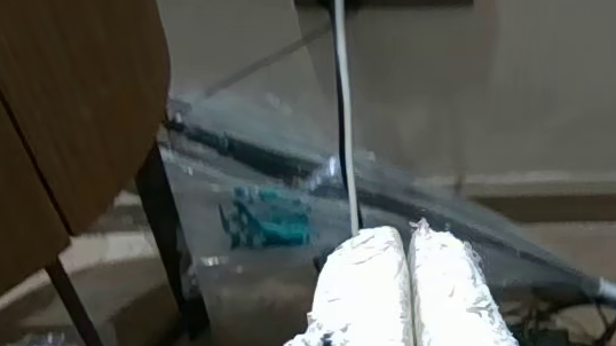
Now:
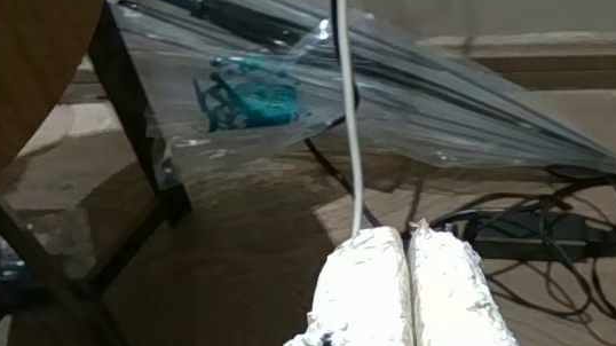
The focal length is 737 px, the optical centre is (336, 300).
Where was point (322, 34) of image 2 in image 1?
[331, 169]
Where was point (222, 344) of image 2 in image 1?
out of view
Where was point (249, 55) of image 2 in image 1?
[268, 186]
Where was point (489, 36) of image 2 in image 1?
[476, 175]
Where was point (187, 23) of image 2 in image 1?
[215, 160]
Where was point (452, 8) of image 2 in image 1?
[444, 153]
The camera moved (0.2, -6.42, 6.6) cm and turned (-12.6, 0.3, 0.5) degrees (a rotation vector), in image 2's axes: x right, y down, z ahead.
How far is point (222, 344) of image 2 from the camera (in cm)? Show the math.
Same point in image 1: out of view, so can't triangulate
Depth ≈ 75.7 cm
